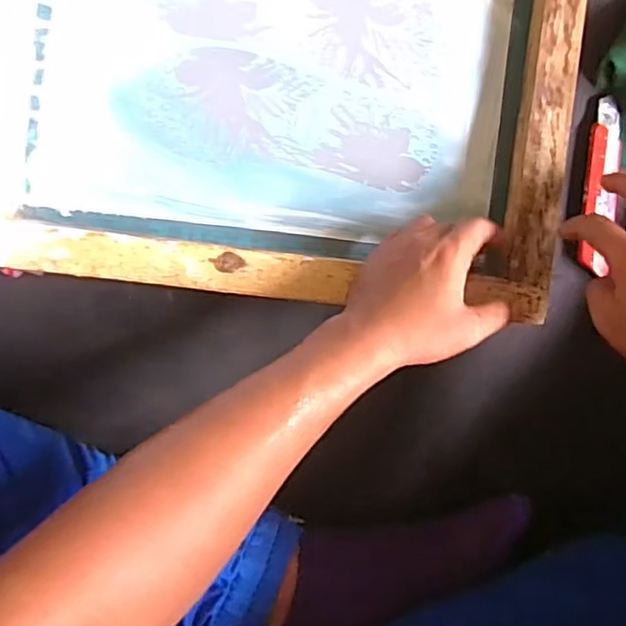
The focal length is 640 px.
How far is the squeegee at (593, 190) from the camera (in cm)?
55.7
